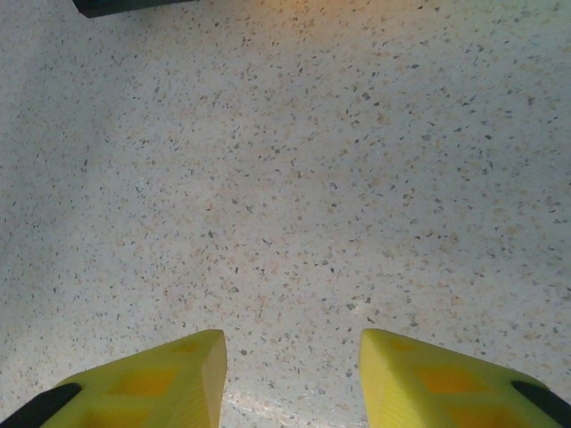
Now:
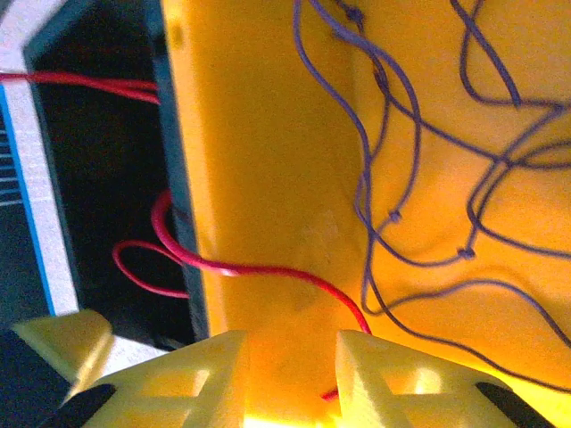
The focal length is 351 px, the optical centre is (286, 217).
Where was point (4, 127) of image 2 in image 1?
out of view
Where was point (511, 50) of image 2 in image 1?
out of view
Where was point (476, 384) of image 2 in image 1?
on the gripper
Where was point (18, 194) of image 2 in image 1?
out of view
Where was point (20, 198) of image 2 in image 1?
out of view
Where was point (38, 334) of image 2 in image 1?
out of view
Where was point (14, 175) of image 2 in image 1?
out of view
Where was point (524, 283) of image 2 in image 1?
out of view
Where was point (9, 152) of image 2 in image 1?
out of view
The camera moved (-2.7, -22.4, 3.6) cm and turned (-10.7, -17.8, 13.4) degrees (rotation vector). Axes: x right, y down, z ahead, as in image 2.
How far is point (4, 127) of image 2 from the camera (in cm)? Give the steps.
Same point in image 1: out of view, so can't triangulate
Depth ≈ 54.0 cm
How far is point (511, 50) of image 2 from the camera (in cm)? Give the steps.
Same point in image 1: out of view, so can't triangulate
Depth ≈ 10.4 cm
